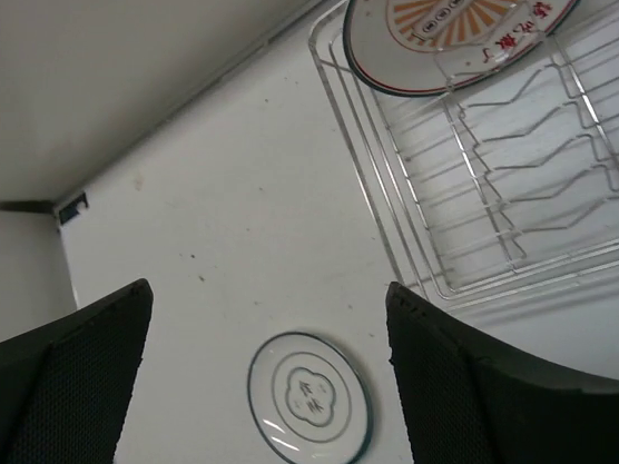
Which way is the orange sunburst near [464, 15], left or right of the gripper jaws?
right
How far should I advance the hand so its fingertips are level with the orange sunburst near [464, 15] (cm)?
around 32.0 cm
